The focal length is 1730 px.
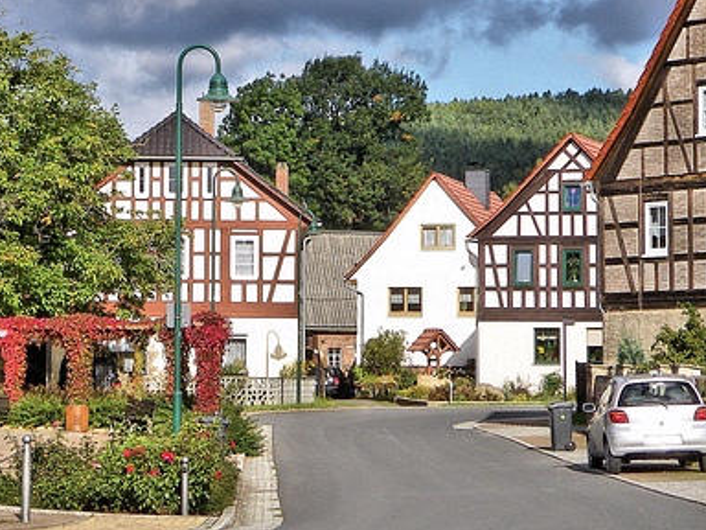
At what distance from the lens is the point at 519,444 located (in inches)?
1469

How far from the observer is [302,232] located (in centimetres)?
7319

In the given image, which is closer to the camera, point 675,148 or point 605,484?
point 605,484

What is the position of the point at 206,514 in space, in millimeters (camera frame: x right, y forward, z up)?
(-1842, 21794, -3139)

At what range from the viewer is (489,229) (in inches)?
2723

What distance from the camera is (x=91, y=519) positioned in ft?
68.1

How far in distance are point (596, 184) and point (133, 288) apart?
552 inches

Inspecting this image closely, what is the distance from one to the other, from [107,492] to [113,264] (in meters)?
25.9

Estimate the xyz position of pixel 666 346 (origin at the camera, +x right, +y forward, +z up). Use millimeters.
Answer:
(7105, 40222, -1859)

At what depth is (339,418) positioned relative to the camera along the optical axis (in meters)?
50.8

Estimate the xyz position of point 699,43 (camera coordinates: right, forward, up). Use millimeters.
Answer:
(8215, 42007, 5278)

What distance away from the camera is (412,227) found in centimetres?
7520

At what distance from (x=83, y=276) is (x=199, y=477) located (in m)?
25.5

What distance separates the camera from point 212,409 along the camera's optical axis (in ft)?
134

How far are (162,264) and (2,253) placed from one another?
8366mm

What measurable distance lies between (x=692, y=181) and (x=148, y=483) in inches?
934

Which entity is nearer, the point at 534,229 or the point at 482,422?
the point at 482,422

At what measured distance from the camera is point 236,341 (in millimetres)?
72392

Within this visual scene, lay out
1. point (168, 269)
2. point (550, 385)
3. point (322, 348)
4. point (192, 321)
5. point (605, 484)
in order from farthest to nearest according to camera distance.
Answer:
point (322, 348)
point (550, 385)
point (168, 269)
point (192, 321)
point (605, 484)

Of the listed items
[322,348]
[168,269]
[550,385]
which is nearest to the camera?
[168,269]

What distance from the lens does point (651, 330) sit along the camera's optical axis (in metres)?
42.9

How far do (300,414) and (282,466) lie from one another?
2295cm

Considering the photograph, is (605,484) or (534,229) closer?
(605,484)
